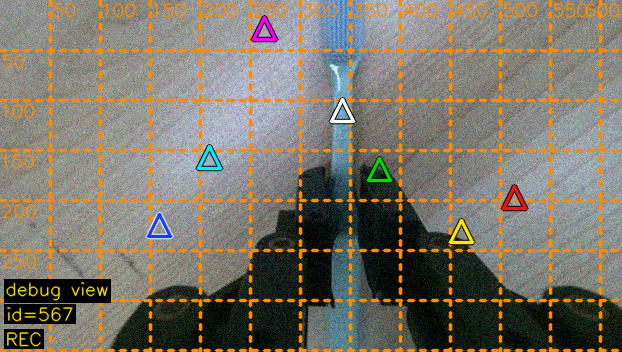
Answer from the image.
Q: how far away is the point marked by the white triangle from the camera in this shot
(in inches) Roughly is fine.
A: Around 4 in.
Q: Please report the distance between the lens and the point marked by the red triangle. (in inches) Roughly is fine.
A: Around 4 in.
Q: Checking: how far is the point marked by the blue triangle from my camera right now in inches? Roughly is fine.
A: Around 5 in.
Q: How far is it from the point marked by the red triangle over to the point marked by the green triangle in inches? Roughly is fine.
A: Around 2 in.
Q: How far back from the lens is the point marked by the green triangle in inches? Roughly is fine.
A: Around 4 in.
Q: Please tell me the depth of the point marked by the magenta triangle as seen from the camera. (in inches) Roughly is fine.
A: Around 4 in.
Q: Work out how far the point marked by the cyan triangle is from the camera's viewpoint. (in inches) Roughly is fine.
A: Around 5 in.
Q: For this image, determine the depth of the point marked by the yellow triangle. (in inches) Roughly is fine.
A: Around 5 in.
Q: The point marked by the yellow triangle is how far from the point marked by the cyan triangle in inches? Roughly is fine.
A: Around 4 in.
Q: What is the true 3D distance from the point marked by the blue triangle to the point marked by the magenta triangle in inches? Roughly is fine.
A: Around 3 in.
